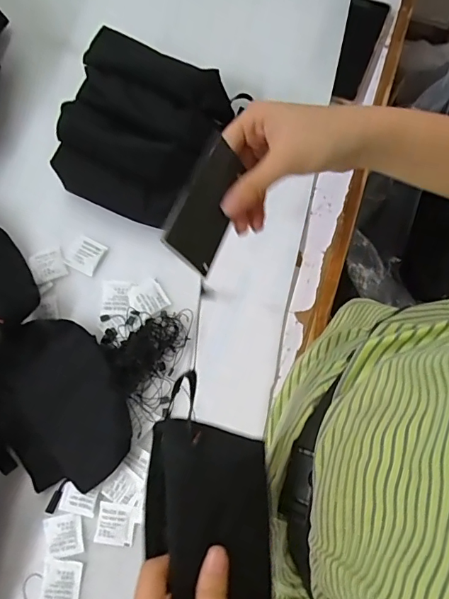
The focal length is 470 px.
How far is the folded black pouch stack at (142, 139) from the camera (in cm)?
56.5
